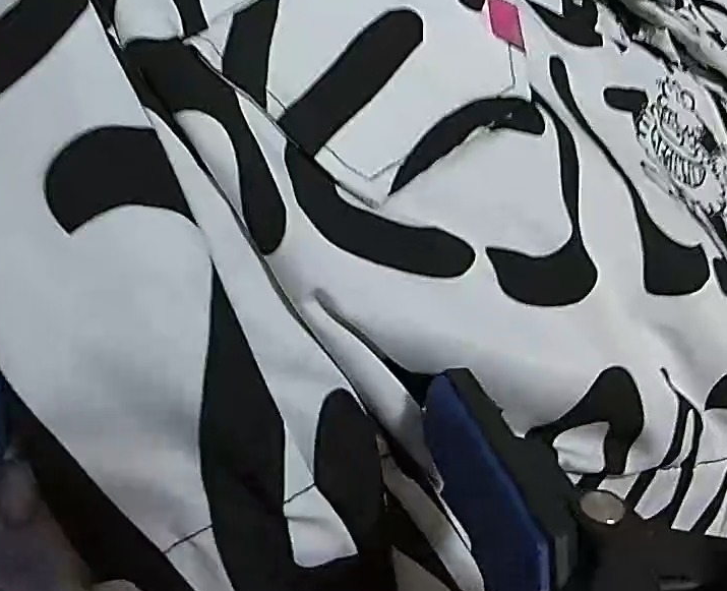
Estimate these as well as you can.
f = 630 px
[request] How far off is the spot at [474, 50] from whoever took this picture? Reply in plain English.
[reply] Estimated at 18.7 centimeters.
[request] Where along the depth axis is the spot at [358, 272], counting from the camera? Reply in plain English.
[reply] Depth: 12.7 centimeters.
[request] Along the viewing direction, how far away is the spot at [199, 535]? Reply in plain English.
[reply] Around 10.4 centimeters.
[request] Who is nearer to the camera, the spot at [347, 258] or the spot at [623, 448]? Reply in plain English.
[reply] The spot at [347, 258].
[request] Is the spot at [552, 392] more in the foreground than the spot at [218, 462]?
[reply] No
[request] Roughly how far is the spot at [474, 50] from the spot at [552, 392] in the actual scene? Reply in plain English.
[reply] It's about 10.7 centimeters.
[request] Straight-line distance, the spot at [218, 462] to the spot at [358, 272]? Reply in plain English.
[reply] Around 4.7 centimeters, point to point.
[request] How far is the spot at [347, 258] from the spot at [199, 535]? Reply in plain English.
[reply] I get 6.1 centimeters.
